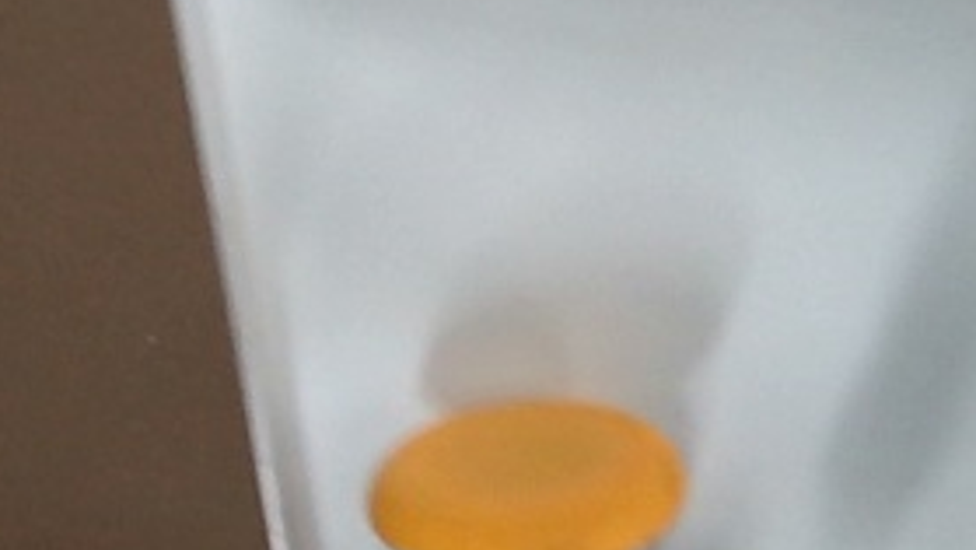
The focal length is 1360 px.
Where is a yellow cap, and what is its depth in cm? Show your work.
Pixel: (536, 495)
Endpoints: (372, 497), (680, 497)
Span in pixels = 680 − 372 = 308 px
Physical span ≈ 3.8 cm
Distance = focal length × physical span / span in pixels = 1360 × 3.8 / 308 = 16.8 cm
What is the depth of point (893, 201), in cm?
18.3
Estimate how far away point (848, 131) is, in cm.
18.0
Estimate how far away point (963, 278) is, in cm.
18.6
